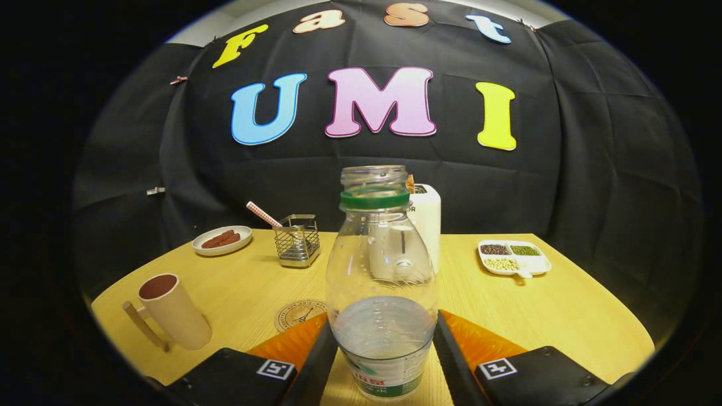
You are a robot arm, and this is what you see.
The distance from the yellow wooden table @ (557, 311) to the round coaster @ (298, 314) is 377 mm.
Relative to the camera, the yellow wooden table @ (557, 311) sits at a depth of 179 mm.
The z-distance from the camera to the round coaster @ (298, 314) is 250 mm.
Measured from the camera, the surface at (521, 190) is 601 mm away.
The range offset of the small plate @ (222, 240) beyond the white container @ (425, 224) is 273 mm.
